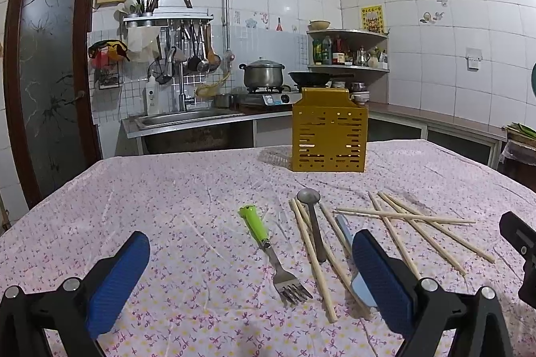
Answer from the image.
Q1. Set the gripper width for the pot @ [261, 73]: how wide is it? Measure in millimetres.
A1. 233

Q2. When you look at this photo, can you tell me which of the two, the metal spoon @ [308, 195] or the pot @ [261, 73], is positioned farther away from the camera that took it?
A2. pot

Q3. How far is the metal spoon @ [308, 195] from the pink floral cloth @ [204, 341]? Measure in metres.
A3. 0.263

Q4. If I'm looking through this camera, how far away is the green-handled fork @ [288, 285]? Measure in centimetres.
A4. 20.6

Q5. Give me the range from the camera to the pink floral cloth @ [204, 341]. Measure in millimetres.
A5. 149

